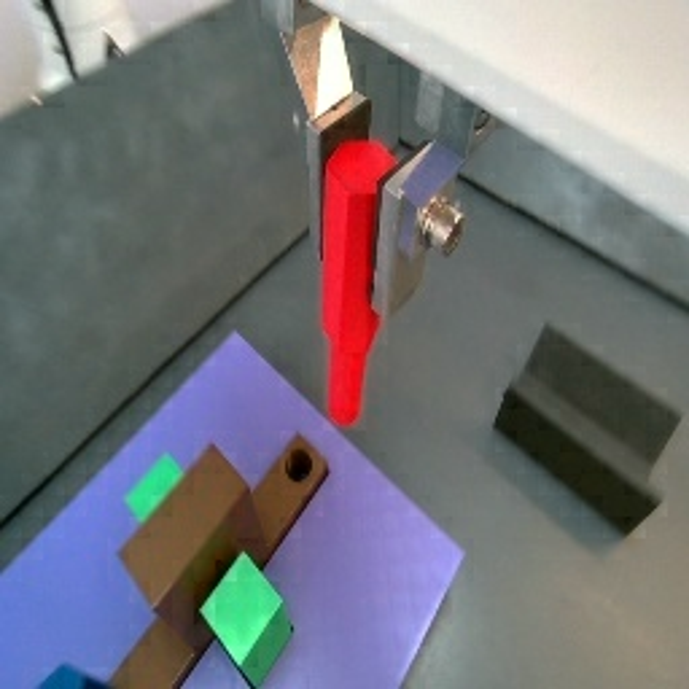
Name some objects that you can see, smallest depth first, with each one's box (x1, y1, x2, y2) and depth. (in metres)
- brown block: [121, 447, 266, 649], 0.202 m
- green block: [202, 554, 293, 686], 0.212 m
- brown block: [110, 619, 205, 689], 0.244 m
- green block: [124, 455, 183, 522], 0.250 m
- purple square board: [0, 334, 463, 689], 0.274 m
- brown block: [253, 436, 328, 565], 0.320 m
- black plastic block: [495, 326, 681, 533], 0.375 m

